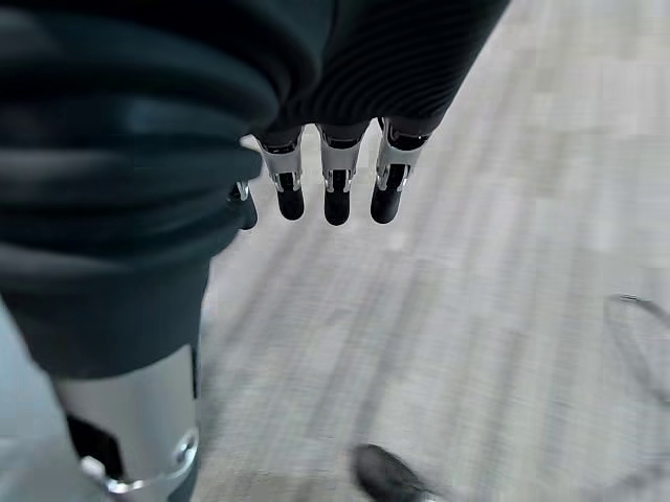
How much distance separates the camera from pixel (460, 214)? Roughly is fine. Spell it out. sixty-eight centimetres
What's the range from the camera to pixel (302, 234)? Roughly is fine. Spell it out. sixty-eight centimetres
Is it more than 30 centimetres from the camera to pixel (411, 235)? yes
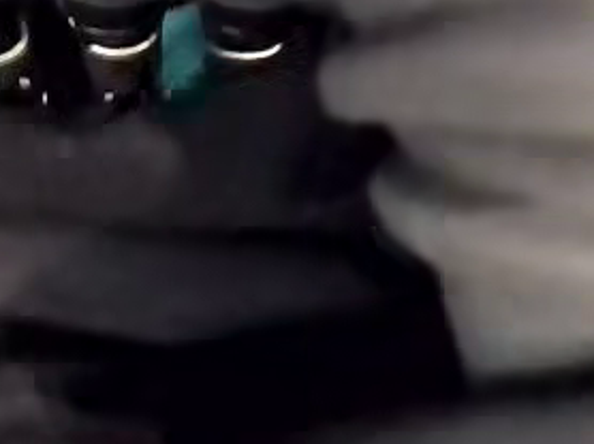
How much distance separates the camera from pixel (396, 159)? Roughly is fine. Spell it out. seven centimetres
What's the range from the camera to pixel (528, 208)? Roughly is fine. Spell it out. seven centimetres
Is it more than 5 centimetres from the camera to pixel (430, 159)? yes
